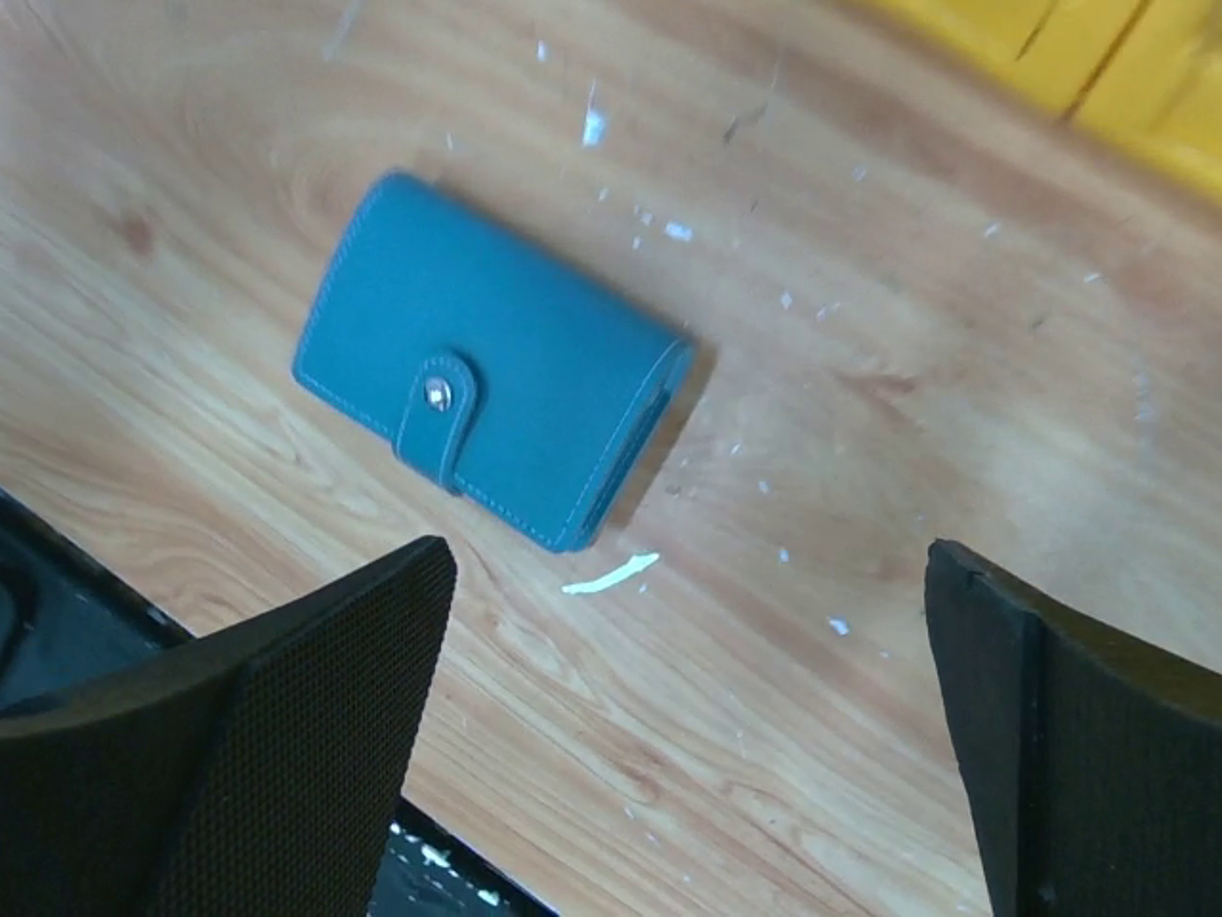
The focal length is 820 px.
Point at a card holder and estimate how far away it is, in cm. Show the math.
Position in the image: (476, 352)
Opposite edges: (419, 472), (545, 252)
Size in pixels = sqrt((545 - 419)^2 + (472 - 252)^2) = 254 px
Real size: about 7.4 cm
Depth = focal length * real size / size in pixels = 820 * 7.4 / 254 = 23.9 cm
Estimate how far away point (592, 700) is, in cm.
26.2
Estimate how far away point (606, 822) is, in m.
0.265
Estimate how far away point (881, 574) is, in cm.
23.9
